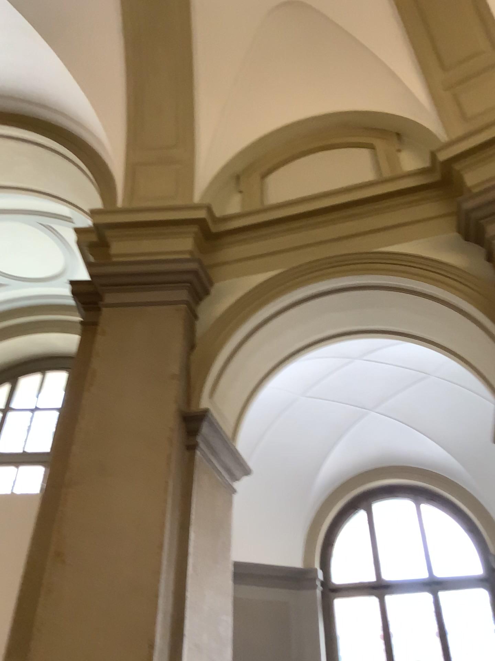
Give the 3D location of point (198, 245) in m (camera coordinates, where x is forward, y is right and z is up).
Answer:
(3.92, -0.36, 0.60)

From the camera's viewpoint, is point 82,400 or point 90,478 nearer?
point 90,478

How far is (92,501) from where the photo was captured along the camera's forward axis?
2725 millimetres

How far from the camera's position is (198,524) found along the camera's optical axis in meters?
3.00

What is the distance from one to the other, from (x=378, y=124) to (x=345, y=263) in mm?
1312

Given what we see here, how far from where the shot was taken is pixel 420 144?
153 inches

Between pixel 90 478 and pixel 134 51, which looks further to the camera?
pixel 134 51

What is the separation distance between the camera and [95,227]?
3916 millimetres

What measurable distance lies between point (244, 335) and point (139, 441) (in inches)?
41.0

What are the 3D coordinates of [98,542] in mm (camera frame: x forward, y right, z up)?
(2596, -712, -1008)

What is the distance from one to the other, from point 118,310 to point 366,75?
2555 millimetres

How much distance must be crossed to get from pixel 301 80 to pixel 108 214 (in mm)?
1882

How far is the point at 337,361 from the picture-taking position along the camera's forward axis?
4688 mm

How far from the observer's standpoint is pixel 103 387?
3133 millimetres

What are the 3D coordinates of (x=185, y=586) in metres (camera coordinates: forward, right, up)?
(2.76, -0.32, -1.29)

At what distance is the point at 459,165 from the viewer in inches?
138

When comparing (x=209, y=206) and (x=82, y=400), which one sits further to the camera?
(x=209, y=206)

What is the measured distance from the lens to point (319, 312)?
3.72 metres

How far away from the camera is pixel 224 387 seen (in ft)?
11.9

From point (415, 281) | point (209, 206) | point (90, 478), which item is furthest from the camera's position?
point (209, 206)

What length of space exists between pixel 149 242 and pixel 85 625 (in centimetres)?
237

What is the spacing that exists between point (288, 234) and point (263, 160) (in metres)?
0.95

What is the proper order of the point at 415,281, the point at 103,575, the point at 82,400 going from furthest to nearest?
the point at 415,281 → the point at 82,400 → the point at 103,575
